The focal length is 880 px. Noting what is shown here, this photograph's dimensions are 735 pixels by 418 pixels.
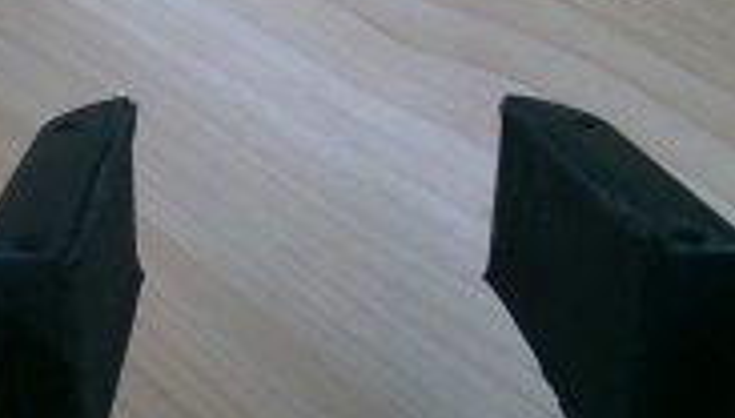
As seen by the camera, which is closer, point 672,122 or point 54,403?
point 54,403

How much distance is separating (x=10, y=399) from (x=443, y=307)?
0.12 m

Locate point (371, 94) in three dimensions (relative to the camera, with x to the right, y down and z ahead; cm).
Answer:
(0.1, -2.7, 20.2)

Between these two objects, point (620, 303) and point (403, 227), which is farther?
point (403, 227)

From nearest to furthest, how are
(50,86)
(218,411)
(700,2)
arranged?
(218,411) < (50,86) < (700,2)

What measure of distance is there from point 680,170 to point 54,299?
16.3 cm

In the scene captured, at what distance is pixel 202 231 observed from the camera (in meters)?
0.18

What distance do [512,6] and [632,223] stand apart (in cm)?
14.6

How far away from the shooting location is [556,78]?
8.25 inches

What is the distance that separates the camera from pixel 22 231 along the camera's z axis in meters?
0.07

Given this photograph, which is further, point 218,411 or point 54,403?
point 218,411

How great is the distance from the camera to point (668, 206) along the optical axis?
8.2cm

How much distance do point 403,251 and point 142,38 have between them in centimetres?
8.0

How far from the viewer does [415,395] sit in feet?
0.58

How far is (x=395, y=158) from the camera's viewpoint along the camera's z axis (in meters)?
0.20

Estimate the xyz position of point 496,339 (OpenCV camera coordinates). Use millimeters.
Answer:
(25, 25, 183)

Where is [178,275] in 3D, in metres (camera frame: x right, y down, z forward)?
(-0.039, 0.014, 0.180)

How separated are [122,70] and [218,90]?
0.02 m

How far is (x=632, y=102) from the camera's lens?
0.21 metres

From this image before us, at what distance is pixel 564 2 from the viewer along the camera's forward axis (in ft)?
0.72

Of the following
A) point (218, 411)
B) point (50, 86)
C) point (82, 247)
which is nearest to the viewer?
point (82, 247)

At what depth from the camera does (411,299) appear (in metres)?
0.18
